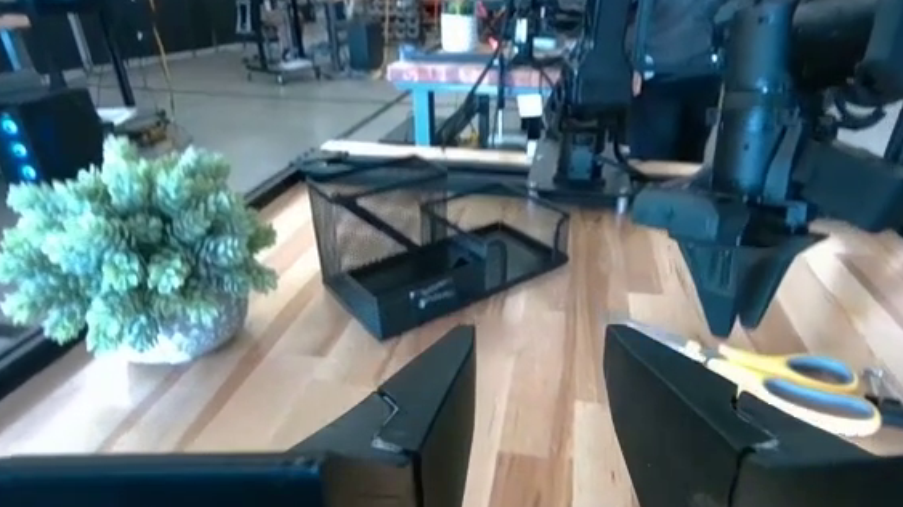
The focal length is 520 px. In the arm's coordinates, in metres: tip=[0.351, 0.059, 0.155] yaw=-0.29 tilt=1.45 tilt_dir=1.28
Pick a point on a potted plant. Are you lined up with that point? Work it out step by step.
Potted plant: pixel (133, 243)
Spot straight below the gripper: below the image
Offset right in the image ≈ -0.221 m
Offset up in the image ≈ 0.178 m
Image right, in the arm's axes = (cos(yaw), sin(yaw)) = (cos(-0.29), sin(-0.29)) = (0.958, -0.286)
Image up, in the arm's axes = (-sin(yaw), cos(yaw)) = (0.286, 0.958)
Move = offset right × image right + offset up × image up = -0.221 × (0.958, -0.286) + 0.178 × (0.286, 0.958) = (-0.161, 0.234) m
Goal = tip + move = (0.351, 0.059) + (-0.161, 0.234) = (0.190, 0.293) m
Distance to move = √((-0.161)² + 0.234²) = 0.284 m
Lined up (within 0.02 m)? 0.284 ≥ 0.02, so no
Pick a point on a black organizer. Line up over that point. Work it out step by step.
Black organizer: pixel (422, 249)
Spot straight below the gripper: below the image
Offset right in the image ≈ -0.081 m
Offset up in the image ≈ 0.330 m
Image right, in the arm's axes = (cos(yaw), sin(yaw)) = (cos(-0.29), sin(-0.29)) = (0.958, -0.286)
Image up, in the arm's axes = (-sin(yaw), cos(yaw)) = (0.286, 0.958)
Move = offset right × image right + offset up × image up = -0.081 × (0.958, -0.286) + 0.330 × (0.286, 0.958) = (0.017, 0.339) m
Goal = tip + move = (0.351, 0.059) + (0.017, 0.339) = (0.368, 0.398) m
Distance to move = √(0.017² + 0.339²) = 0.339 m
Already lined up (within 0.02 m)? 0.339 ≥ 0.02, so no
